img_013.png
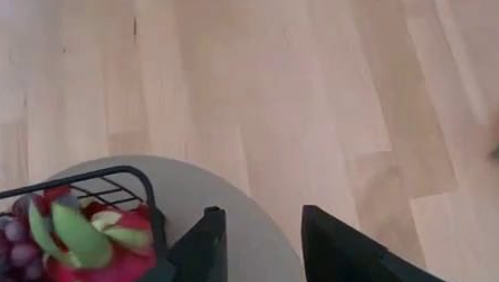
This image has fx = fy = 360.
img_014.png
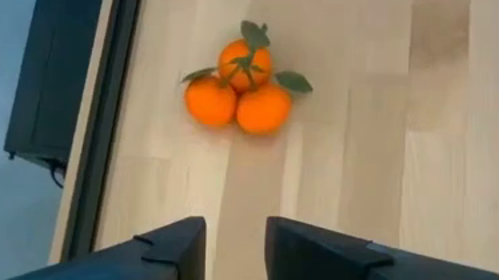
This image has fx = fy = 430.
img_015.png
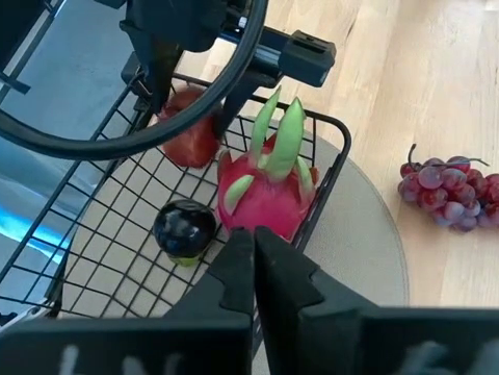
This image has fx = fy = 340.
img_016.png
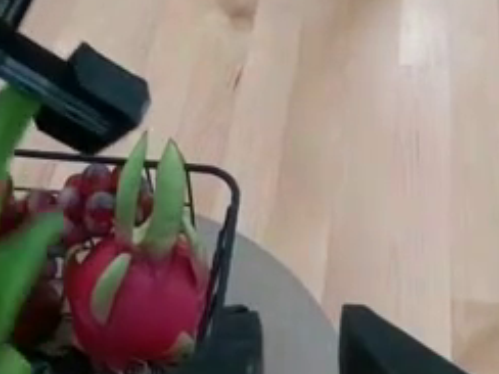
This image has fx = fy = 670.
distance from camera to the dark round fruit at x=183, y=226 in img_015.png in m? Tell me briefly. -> Around 0.326 m.
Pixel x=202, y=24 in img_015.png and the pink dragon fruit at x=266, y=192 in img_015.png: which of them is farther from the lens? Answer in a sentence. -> It's the pink dragon fruit at x=266, y=192 in img_015.png.
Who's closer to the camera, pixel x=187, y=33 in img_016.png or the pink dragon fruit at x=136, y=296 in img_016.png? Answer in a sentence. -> The pink dragon fruit at x=136, y=296 in img_016.png is the nearer one.
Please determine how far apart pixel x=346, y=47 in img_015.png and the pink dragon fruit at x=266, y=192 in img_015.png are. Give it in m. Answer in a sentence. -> That's roughly 0.281 m.
